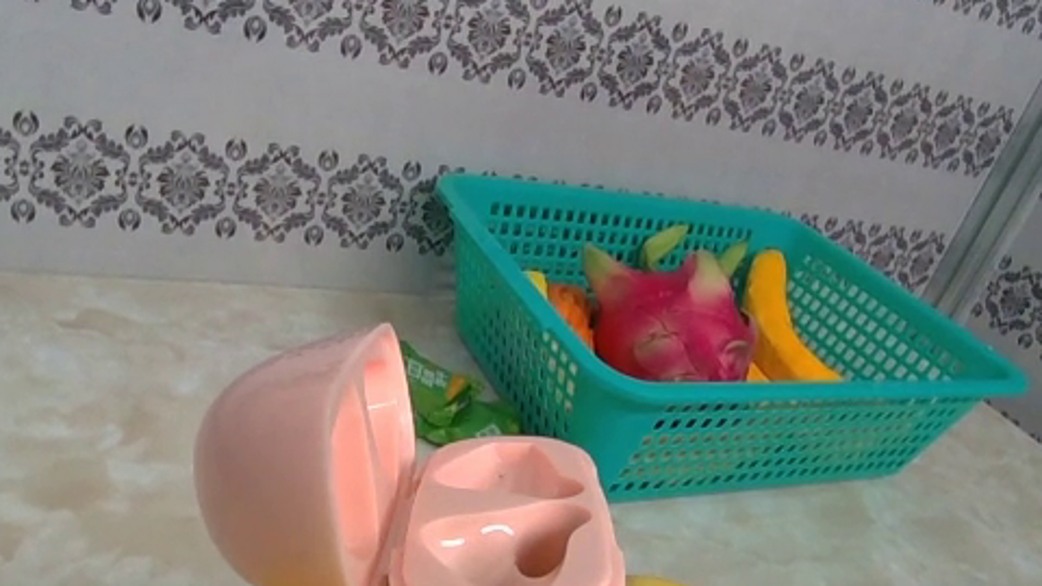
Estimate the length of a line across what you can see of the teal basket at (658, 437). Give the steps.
True span: about 36.3 cm
Opposite edges: (459, 326), (1015, 394)
Span in the image = sqrt((1015 - 459)^2 + (394 - 326)^2) = 560 px
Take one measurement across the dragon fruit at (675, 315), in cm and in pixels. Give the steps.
True span: about 9.2 cm
Opposite edges: (597, 312), (743, 318)
Span in the image = sqrt((743 - 597)^2 + (318 - 312)^2) = 146 px
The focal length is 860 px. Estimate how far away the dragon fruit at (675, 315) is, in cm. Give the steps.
Distance = focal length * true span / span in the image = 860 * 9.2 / 146 = 54.2 cm
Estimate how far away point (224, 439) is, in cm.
7.0
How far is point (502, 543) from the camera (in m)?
0.08
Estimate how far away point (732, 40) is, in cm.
64.8
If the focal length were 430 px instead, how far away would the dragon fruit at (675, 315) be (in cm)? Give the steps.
Distance = focal length * true span / span in the image = 430 * 9.2 / 146 = 27.1 cm
